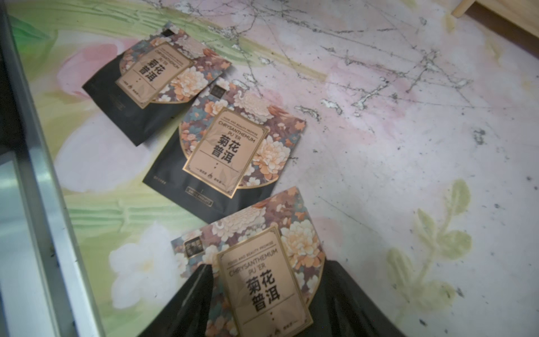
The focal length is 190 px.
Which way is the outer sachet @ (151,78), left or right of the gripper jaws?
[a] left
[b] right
a
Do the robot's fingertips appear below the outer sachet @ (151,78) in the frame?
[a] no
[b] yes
b
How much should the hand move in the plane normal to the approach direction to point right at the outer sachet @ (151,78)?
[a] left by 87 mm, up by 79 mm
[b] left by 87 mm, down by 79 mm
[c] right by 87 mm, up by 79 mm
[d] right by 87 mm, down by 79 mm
a
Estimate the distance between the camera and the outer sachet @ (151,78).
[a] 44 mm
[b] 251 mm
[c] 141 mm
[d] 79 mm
c
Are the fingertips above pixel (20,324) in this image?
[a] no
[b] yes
b
